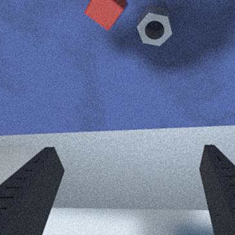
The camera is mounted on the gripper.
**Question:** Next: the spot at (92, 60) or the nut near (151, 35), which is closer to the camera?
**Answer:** the nut near (151, 35)

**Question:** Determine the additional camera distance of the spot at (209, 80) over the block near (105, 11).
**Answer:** 7.0 cm

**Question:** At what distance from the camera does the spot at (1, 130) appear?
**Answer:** 44.0 cm

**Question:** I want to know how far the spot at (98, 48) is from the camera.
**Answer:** 24.3 cm

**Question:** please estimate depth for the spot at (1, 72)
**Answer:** 30.3 cm

